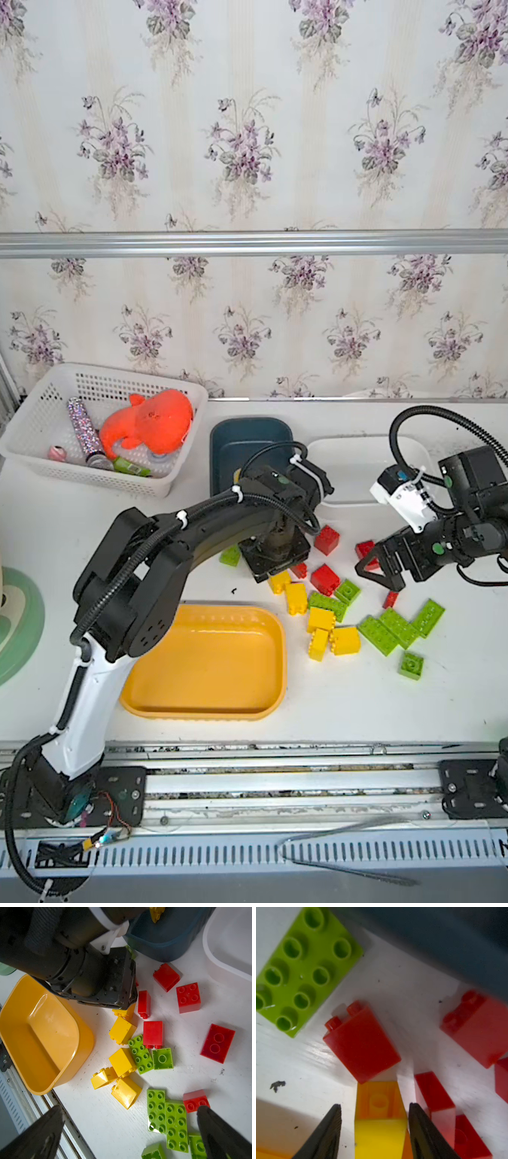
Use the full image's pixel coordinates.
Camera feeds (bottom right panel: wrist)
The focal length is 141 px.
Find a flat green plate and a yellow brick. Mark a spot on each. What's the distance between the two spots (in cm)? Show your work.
Flat green plate: at (301, 972), depth ≈ 7.4 cm
Yellow brick: at (380, 1134), depth ≈ 8.1 cm
Difference in the image plane ≈ 9.4 cm
Depth difference = 8.1 - 7.4 = 0.7 cm
Total distance = √(difference in the image plane² + depth difference²) = √(9.4² + 0.7²) = 9.4 cm
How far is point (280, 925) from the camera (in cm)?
7.4
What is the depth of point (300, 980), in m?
0.075
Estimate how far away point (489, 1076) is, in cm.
11.6
